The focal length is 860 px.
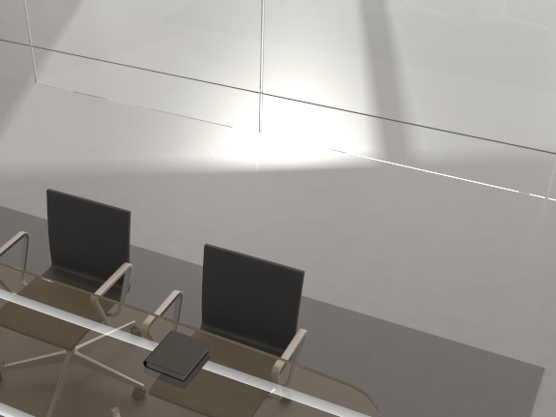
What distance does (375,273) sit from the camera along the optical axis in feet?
15.1

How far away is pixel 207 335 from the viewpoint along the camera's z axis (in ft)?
9.96

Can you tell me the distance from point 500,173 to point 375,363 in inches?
72.3

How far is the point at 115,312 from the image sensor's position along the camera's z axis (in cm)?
313

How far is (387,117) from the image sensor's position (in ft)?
17.9

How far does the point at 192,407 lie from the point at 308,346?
4.62 ft

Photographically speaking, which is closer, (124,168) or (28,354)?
(28,354)

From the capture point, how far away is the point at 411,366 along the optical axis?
3989mm

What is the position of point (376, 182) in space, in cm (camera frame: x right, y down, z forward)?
(60, -16, 539)

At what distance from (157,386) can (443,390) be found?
1569mm

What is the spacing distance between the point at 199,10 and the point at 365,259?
2051mm

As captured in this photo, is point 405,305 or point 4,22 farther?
point 4,22

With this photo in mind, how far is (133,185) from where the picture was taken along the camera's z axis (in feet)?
17.3

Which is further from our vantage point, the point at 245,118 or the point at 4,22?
the point at 4,22

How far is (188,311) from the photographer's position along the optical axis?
4266mm

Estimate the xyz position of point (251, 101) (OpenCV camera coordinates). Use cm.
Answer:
(-18, -71, 579)

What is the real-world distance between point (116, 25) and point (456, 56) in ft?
7.63

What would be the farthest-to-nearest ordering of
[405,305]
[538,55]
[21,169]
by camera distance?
[21,169] → [538,55] → [405,305]

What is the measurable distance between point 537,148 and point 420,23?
0.99 m

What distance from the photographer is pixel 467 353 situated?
160 inches

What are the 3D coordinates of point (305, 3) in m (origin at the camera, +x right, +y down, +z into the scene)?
(0.16, -1.23, 5.29)

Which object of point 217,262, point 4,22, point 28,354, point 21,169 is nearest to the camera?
point 28,354

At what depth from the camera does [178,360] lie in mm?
2873
